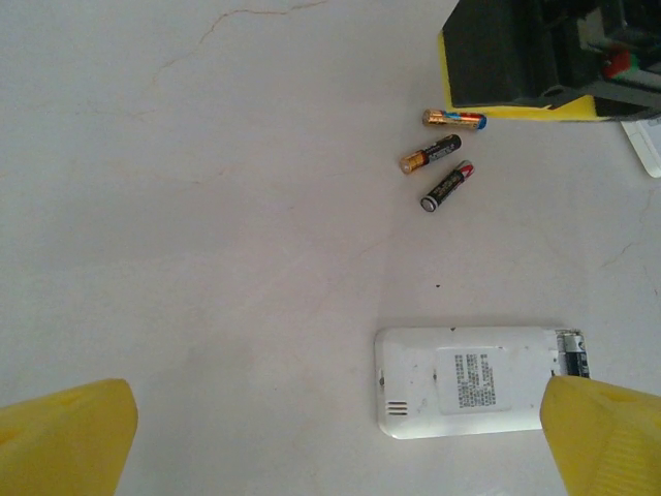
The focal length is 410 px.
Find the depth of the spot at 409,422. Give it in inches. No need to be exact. Somewhere near 8 inches.
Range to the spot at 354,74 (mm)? It's about 255 millimeters away.
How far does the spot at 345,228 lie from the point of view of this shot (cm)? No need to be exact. The camera is 23 centimeters from the spot at 345,228.
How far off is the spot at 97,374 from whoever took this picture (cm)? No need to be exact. 18 centimeters, roughly.
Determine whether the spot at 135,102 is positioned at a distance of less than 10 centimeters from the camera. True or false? False
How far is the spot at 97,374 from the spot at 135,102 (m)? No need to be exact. 0.14 meters
